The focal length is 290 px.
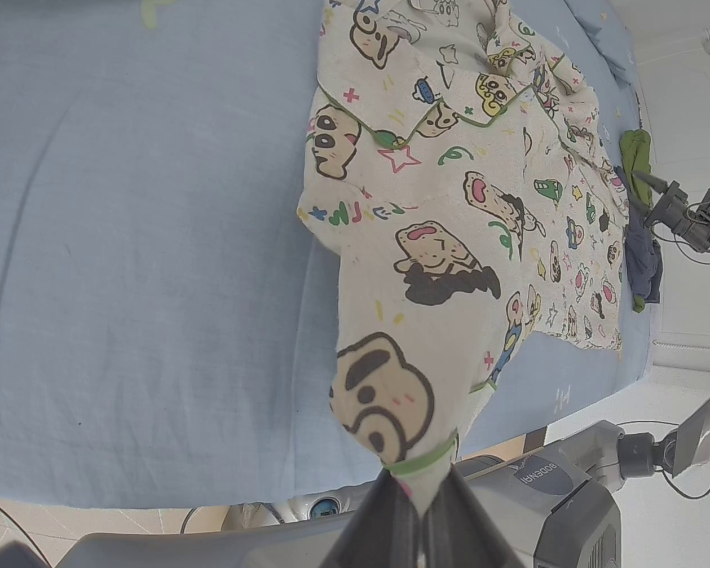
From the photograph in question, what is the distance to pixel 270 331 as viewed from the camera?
0.482 ft

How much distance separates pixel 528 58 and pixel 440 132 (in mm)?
175

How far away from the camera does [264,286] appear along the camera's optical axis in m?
0.147

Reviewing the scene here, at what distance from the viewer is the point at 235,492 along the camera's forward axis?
0.428ft

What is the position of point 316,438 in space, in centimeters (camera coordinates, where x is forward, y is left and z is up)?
(15.3, 2.4, -8.5)

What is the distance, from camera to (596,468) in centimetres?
32.2

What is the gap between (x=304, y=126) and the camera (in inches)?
6.28

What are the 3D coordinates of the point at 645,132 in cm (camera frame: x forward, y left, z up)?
(46.4, -69.7, 41.2)

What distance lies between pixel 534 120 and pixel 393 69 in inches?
6.17

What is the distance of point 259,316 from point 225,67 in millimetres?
134

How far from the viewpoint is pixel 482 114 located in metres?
0.202

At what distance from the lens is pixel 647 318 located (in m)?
0.594

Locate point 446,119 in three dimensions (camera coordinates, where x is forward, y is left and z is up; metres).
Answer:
(0.194, -0.062, 0.122)

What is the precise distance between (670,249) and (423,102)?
108.5 cm

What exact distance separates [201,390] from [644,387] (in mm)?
1173

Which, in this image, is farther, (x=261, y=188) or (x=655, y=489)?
(x=655, y=489)

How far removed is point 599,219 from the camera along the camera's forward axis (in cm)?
36.0

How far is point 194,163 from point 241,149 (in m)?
0.024

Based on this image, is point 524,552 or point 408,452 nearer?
point 408,452

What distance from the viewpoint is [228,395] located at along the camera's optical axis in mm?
135

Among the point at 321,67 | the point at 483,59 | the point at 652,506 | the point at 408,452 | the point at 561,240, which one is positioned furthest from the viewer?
the point at 652,506

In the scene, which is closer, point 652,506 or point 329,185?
point 329,185

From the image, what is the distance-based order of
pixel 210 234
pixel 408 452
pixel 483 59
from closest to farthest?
pixel 408 452 < pixel 210 234 < pixel 483 59
